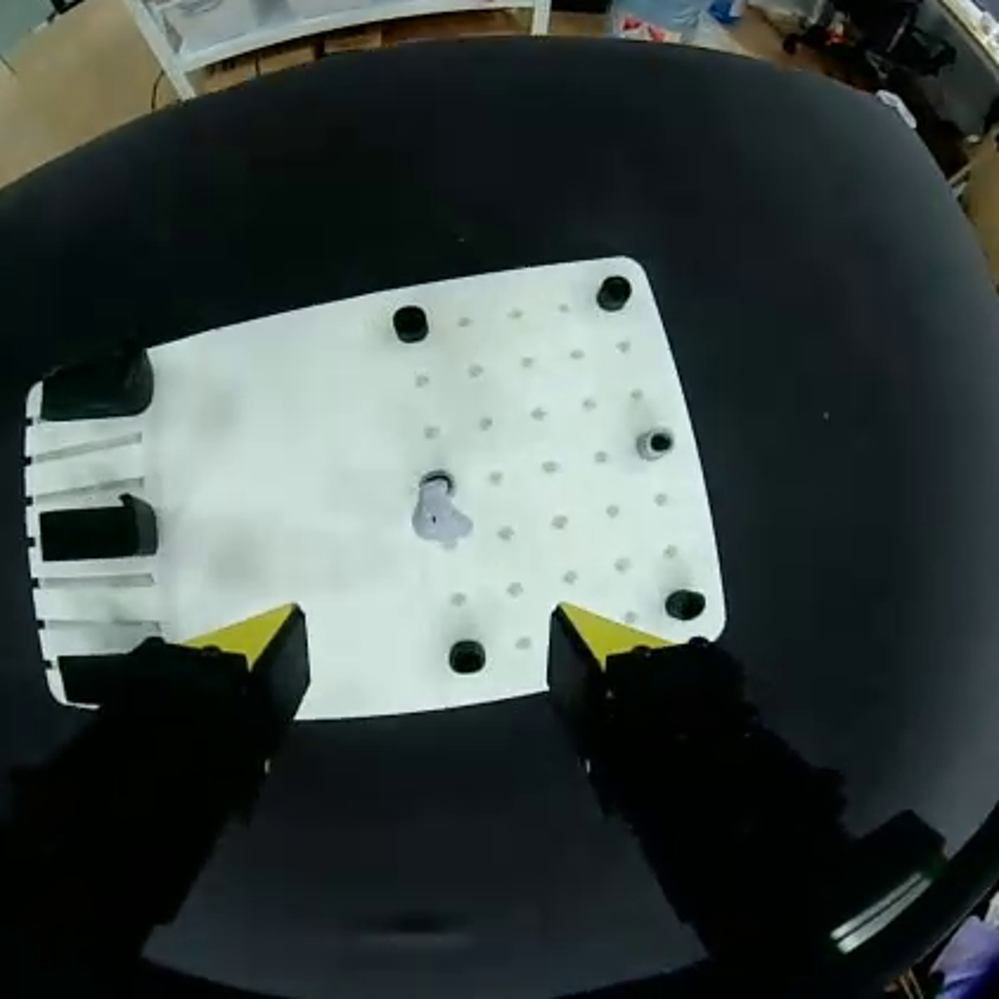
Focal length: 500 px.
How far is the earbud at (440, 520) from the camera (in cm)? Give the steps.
True span ≈ 2.2 cm
Opposite edges: (421, 479), (452, 546)
Apparent span = √((452 − 421)² + (546 − 479)²) = 74 px
Depth = focal length × true span / apparent span = 500 × 2.2 / 74 = 14.9 cm
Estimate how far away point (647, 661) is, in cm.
7.9
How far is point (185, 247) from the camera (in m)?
0.210
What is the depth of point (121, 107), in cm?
121.9
